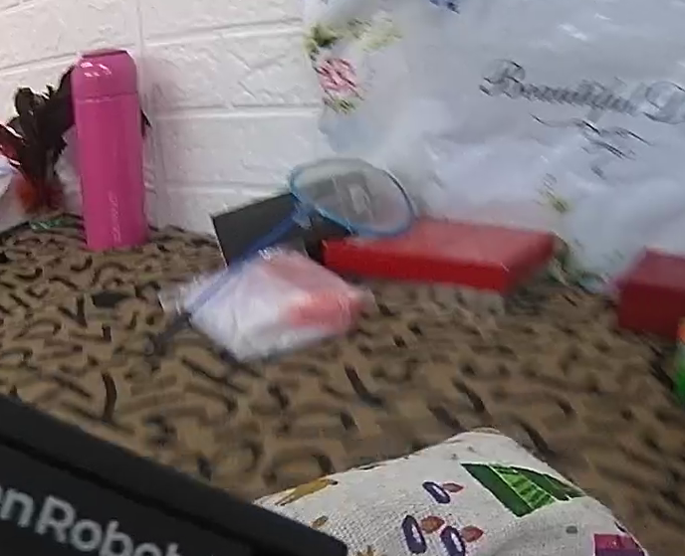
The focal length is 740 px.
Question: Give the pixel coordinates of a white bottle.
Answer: I can't see the white bottle here.

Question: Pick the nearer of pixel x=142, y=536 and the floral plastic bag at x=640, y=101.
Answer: Pixel x=142, y=536 sits closer.

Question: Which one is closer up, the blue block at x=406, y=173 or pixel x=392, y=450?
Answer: I can't see the blue block here.

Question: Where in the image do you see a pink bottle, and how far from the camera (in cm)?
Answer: x=110, y=151, 69.4 centimetres

